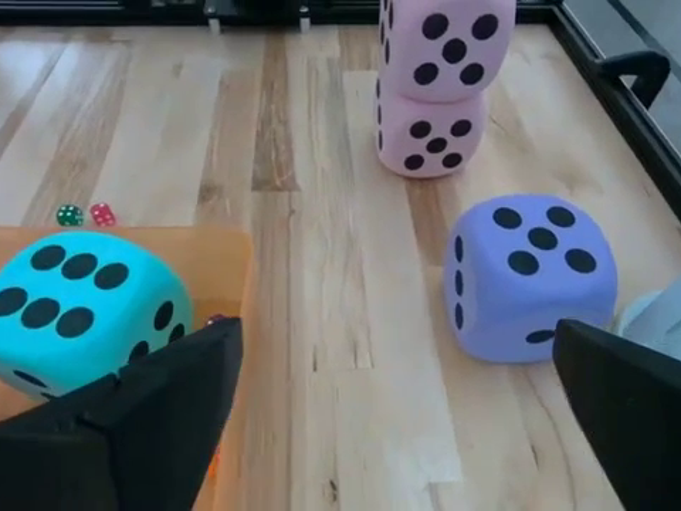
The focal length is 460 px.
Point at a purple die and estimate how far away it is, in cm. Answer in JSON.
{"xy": [529, 277], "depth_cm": 24.7}
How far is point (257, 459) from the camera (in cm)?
26.2
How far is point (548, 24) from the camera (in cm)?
58.8
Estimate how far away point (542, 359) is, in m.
0.299
